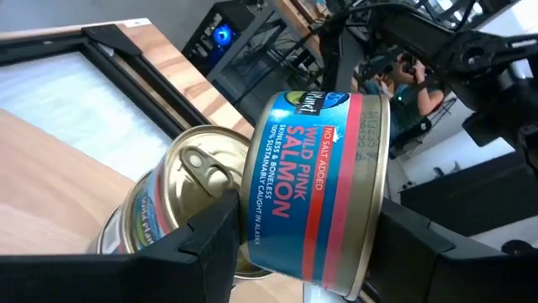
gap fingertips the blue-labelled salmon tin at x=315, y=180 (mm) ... 28
